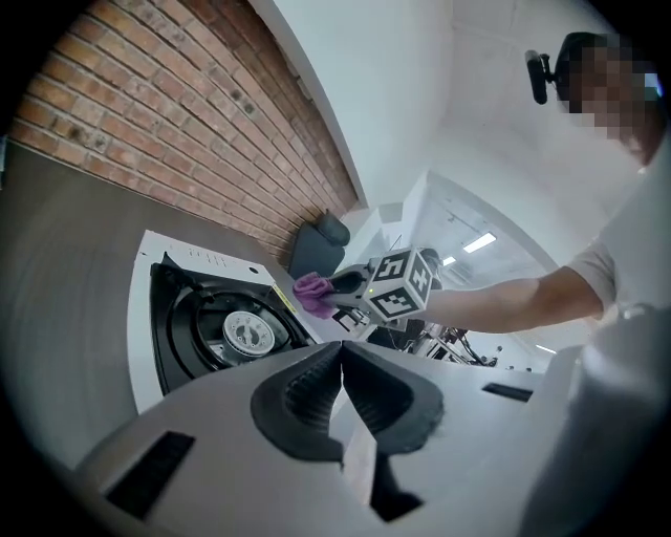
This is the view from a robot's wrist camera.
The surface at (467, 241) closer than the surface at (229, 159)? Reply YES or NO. NO
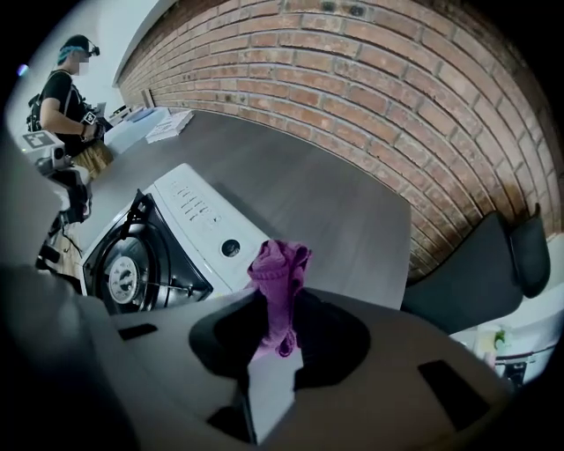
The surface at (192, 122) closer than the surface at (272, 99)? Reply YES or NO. NO
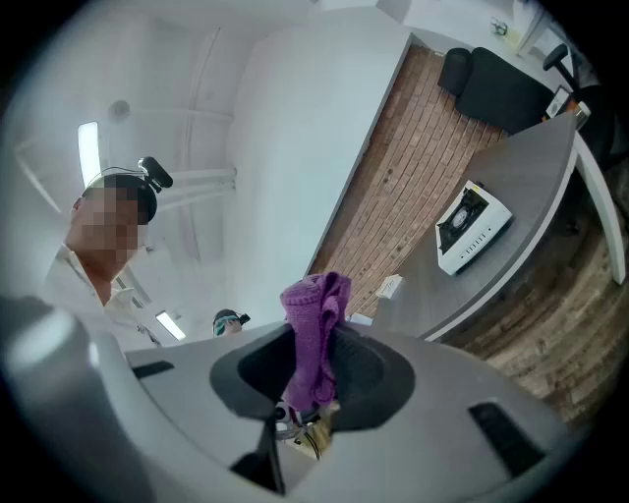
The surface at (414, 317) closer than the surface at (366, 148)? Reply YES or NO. YES
